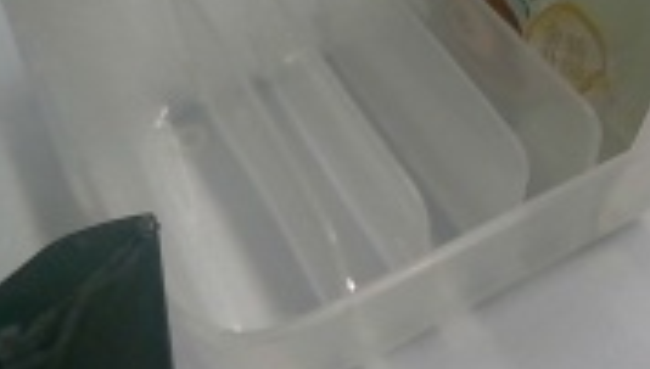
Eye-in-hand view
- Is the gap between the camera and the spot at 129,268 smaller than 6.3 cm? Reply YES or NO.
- NO
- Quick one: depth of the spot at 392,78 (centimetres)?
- approx. 25.2 cm
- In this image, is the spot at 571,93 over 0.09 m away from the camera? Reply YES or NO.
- YES
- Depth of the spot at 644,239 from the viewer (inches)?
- approx. 9.4 in
